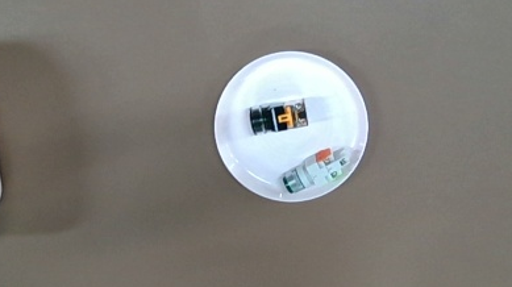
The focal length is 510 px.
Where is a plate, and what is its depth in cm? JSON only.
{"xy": [281, 77], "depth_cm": 61.1}
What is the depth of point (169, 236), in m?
0.68
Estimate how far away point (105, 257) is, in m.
0.70
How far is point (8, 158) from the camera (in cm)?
67.0
